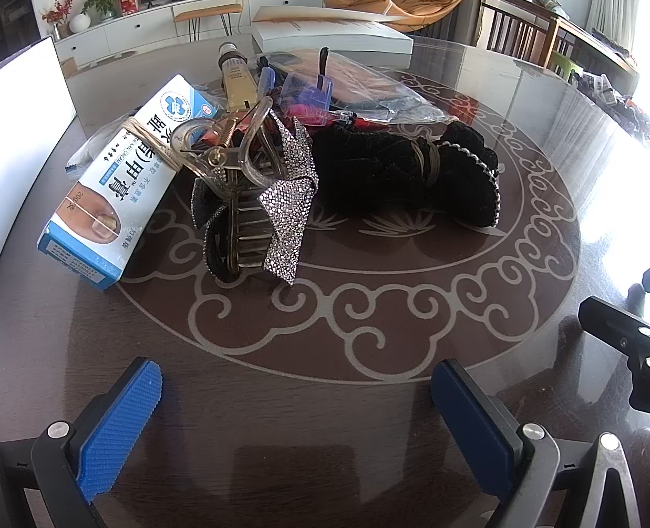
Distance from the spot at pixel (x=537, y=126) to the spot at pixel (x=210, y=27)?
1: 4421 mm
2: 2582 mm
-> 2
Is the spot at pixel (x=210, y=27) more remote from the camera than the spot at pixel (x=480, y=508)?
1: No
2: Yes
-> 2
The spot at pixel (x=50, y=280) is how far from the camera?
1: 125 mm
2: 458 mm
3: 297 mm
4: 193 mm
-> 1
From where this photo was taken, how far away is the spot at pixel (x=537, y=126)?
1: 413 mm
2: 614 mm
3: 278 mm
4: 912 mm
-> 3
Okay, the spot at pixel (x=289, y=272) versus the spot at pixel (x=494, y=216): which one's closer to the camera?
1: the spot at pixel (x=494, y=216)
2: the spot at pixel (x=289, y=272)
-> 2
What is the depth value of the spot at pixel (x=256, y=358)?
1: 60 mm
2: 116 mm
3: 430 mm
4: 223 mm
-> 2
